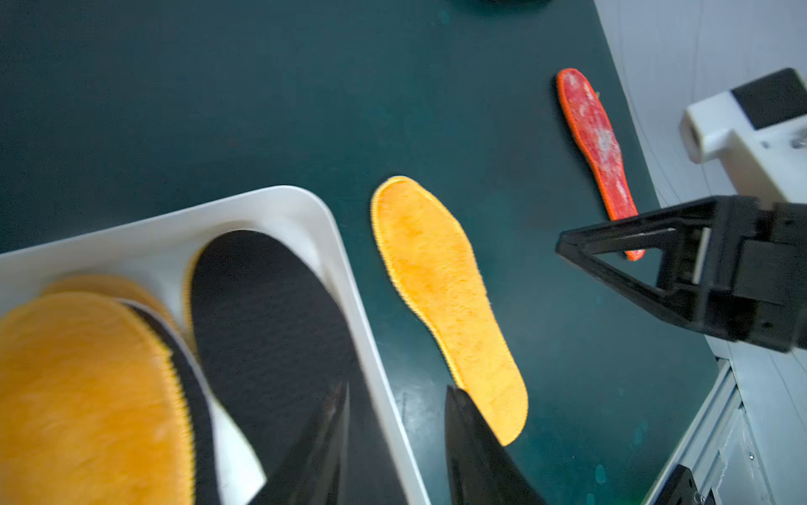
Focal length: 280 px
[request] Is the orange-yellow fleecy insole at pixel (424, 246) on the gripper's right or left side?
[reply] Right
[request] Relative to the gripper, how far over to the left or right is the black insole at pixel (270, 327)? Give it in cm.
[reply] Left: 7.4 cm
[request] Along the viewing direction, how far away is the orange-yellow fleecy insole at pixel (424, 246)? Give it in cm.
[reply] 23.3 cm
[request] how far forward along the approach axis is the black insole at pixel (270, 327) relative to the finger tips
Give it in cm.
[reply] 6.2 cm
